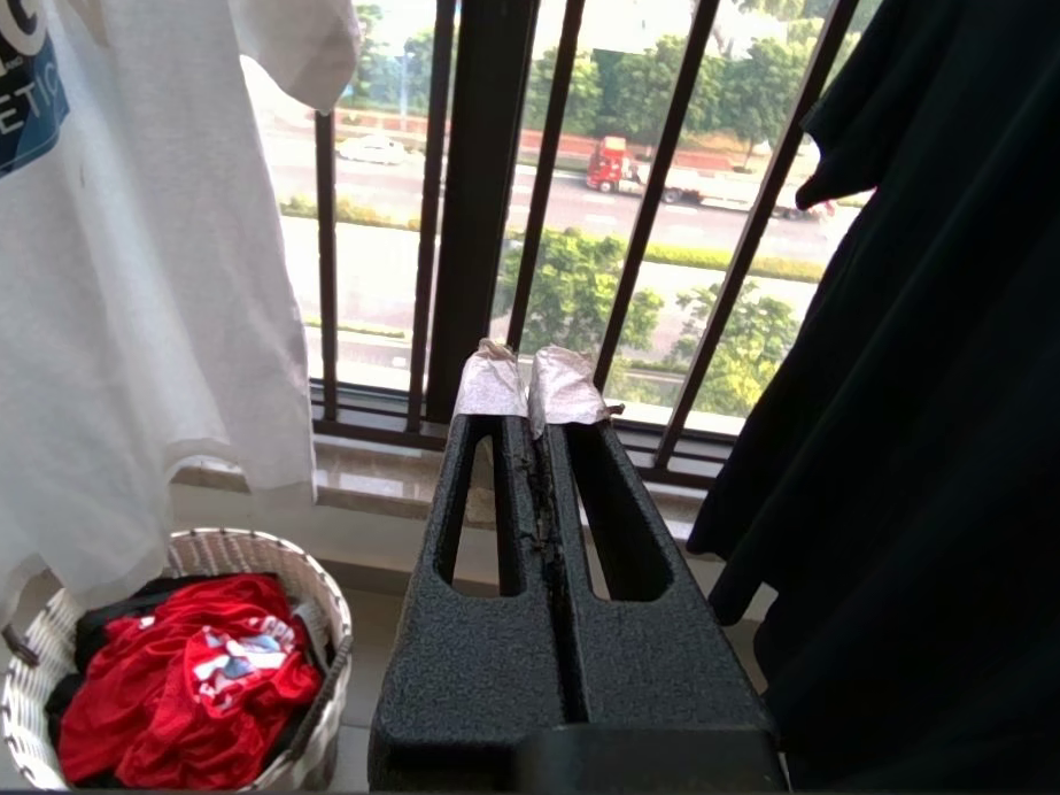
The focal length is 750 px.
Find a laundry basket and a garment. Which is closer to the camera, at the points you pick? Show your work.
Laundry basket: at (210, 552), depth: about 93.5 cm
Garment: at (195, 692), depth: about 76.4 cm
Compare the depths: 76.4 < 93.5
Closer to the camera: garment
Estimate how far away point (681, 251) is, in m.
0.895
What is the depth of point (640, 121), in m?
0.782
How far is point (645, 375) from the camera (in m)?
1.053
